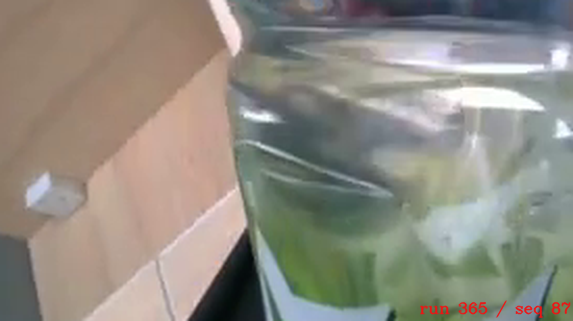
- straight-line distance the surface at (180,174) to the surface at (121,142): 0.19 m
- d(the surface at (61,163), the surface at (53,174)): 0.03 m
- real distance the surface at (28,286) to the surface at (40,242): 0.10 m
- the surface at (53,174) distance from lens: 1.49 m
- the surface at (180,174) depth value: 1.36 m
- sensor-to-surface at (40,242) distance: 1.56 m
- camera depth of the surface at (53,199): 1.49 m
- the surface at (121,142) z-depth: 1.48 m
